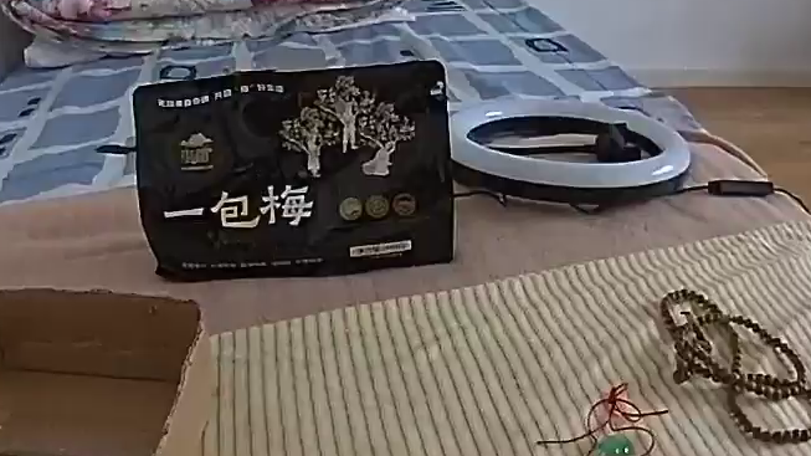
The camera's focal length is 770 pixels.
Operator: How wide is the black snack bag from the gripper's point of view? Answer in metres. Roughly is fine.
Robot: 0.15 metres.
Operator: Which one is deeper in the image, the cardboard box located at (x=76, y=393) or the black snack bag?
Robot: The black snack bag.
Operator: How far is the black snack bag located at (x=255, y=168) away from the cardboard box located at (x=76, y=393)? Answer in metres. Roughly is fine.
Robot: 0.21 metres.
